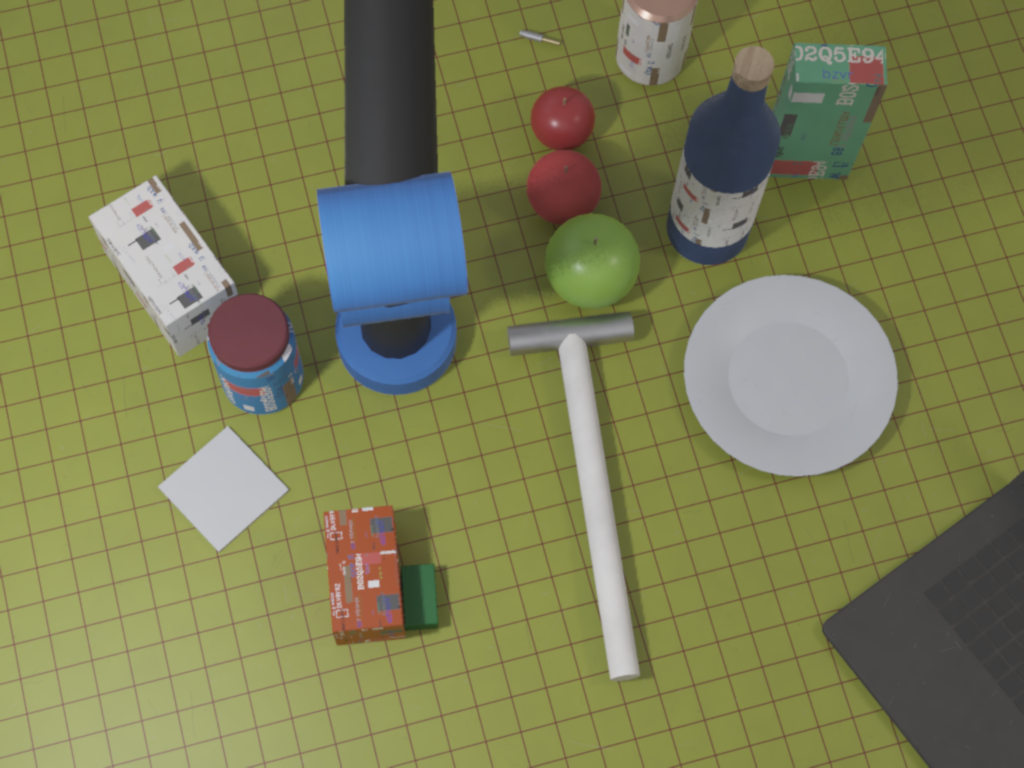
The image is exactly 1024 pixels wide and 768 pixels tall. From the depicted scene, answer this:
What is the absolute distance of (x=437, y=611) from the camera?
1.56 meters

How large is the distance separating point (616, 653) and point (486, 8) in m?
0.64

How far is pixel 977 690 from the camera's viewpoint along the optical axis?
5.089ft

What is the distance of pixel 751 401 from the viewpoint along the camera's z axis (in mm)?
1642

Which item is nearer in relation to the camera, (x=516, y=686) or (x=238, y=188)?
(x=516, y=686)

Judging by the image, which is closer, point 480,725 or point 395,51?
point 395,51

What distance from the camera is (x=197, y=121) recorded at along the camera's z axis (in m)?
1.73

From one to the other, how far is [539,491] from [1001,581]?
40.2 centimetres

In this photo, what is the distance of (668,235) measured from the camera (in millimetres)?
1696

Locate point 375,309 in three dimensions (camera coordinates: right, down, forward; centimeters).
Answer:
(-10.9, -6.0, 148.4)

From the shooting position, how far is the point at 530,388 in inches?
64.80

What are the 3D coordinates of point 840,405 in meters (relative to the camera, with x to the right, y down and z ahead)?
(0.291, 0.019, 1.642)

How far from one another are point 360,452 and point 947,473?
1.688ft

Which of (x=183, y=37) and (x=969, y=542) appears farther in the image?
(x=183, y=37)

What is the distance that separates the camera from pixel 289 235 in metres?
1.69

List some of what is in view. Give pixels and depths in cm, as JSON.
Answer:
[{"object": "plate", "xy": [790, 375], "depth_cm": 165.1}, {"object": "box", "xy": [827, 108], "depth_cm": 159.2}]

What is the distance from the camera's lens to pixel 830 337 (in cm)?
166.3

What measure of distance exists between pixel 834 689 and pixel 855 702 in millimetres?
20
